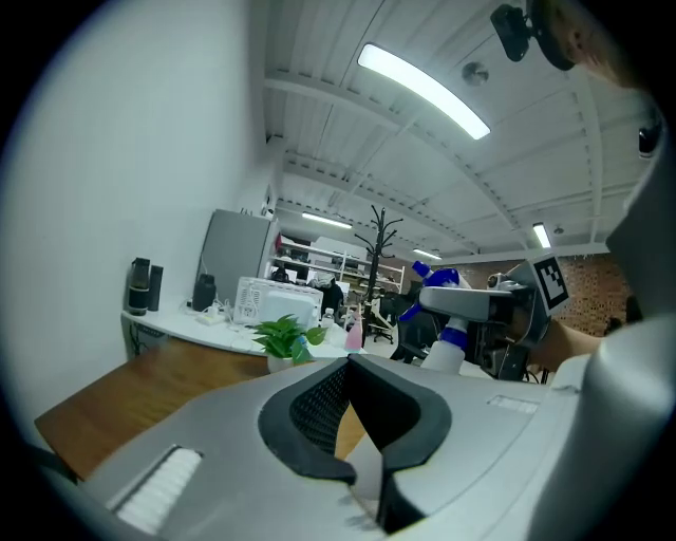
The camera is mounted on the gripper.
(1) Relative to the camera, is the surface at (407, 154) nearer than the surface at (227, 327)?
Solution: no
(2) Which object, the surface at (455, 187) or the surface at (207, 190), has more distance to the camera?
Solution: the surface at (455, 187)
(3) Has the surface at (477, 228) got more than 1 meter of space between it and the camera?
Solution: yes
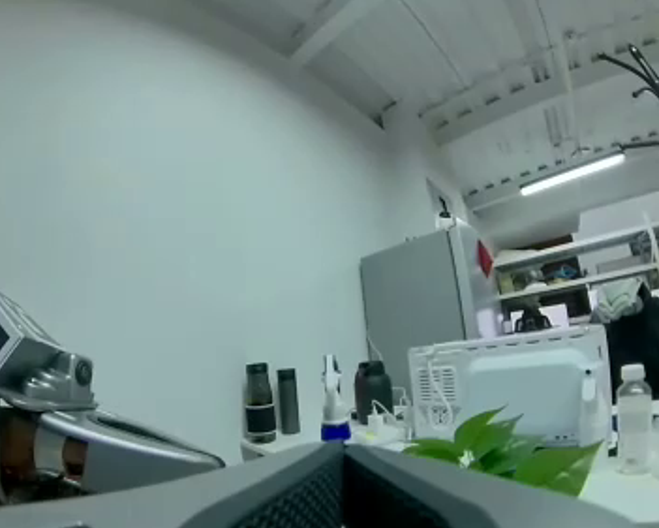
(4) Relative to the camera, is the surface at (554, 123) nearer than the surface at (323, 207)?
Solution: no
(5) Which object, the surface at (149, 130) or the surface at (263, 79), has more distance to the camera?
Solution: the surface at (263, 79)
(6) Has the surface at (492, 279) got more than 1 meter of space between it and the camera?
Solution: yes
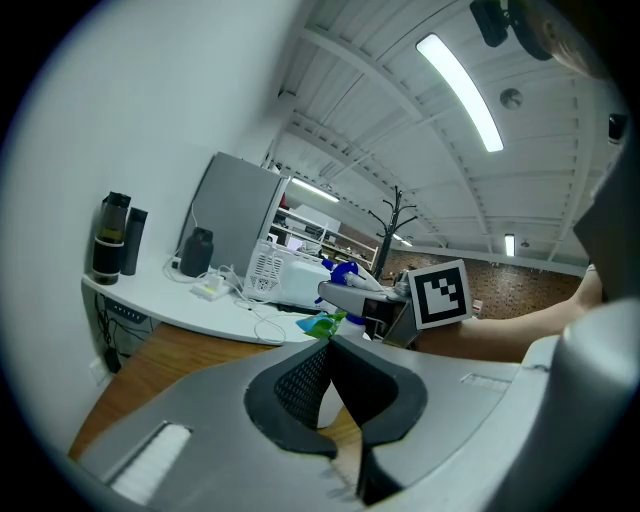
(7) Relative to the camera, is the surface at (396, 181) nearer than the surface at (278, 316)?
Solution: no
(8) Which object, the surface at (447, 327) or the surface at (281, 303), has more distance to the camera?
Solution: the surface at (281, 303)
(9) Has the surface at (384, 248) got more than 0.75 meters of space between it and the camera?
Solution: yes
